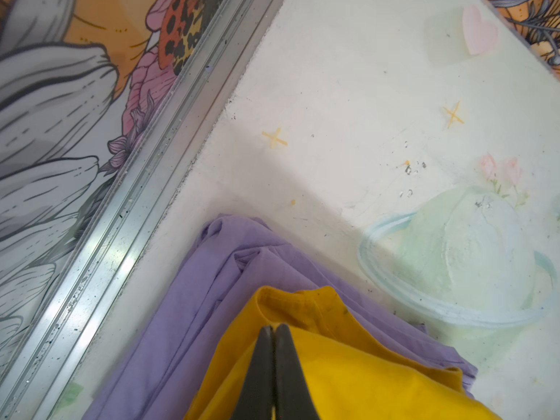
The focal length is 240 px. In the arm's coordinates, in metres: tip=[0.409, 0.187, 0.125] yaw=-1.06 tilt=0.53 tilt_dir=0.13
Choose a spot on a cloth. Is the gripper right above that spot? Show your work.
Cloth: pixel (239, 259)
Going straight down, the gripper lands at: (252, 292)
Error right in the picture ≈ -0.006 m
Error up in the picture ≈ 0.016 m
Picture right, in the arm's axes = (cos(yaw), sin(yaw)) = (cos(-1.06), sin(-1.06)) = (0.489, -0.872)
Picture up, in the arm's axes = (-sin(yaw), cos(yaw)) = (0.872, 0.489)
Move = error right × picture right + error up × picture up = -0.006 × (0.489, -0.872) + 0.016 × (0.872, 0.489) = (0.011, 0.013) m
Target = tip + move = (0.409, 0.187) + (0.011, 0.013) = (0.420, 0.200) m
Distance to move = √(0.011² + 0.013²) = 0.017 m
Lined up (within 0.02 m)? 0.017 < 0.02, so yes
